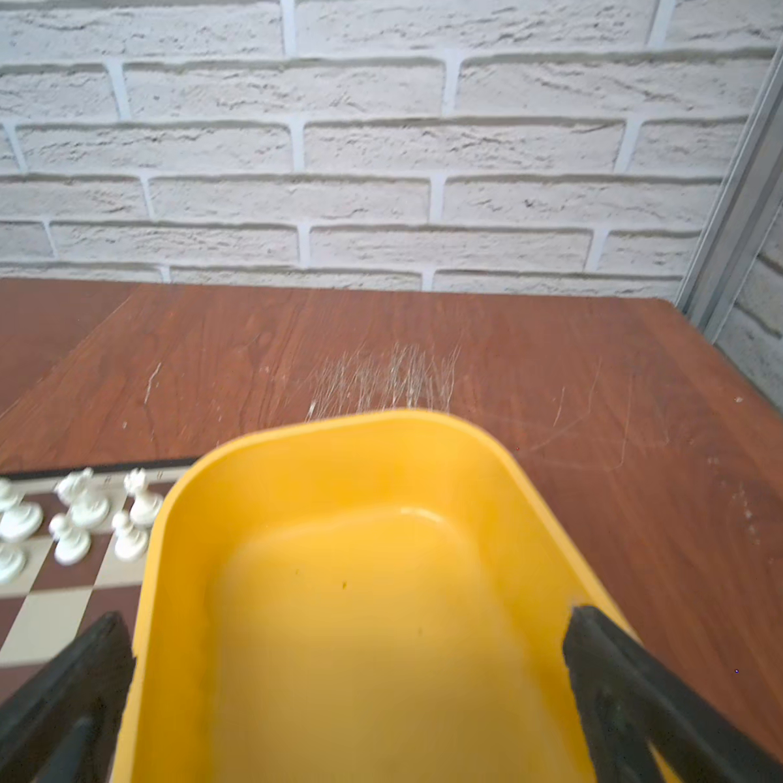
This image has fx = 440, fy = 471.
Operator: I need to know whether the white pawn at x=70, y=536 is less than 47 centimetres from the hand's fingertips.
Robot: Yes.
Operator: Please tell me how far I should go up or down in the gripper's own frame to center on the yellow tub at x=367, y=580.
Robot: 10.3 centimetres down.
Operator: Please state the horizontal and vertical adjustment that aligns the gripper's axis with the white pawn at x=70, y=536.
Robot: 14.3 centimetres left, 8.5 centimetres down.
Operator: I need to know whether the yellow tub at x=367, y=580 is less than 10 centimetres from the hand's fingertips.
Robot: No.
